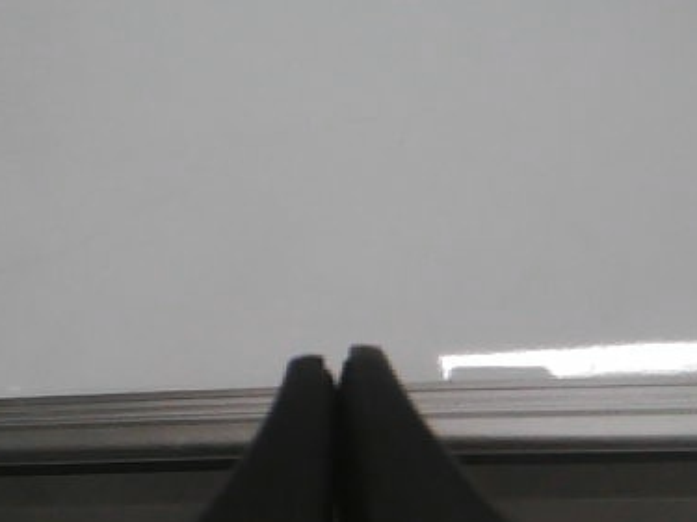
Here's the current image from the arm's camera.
Q1. The point at (209,318) is how far from the camera?
A1. Approximately 31.0 cm.

Q2. The point at (629,140) is how far from the camera?
A2. Approximately 29.3 cm.

Q3. The point at (426,357) is how far from the camera?
A3. Approximately 29.6 cm.

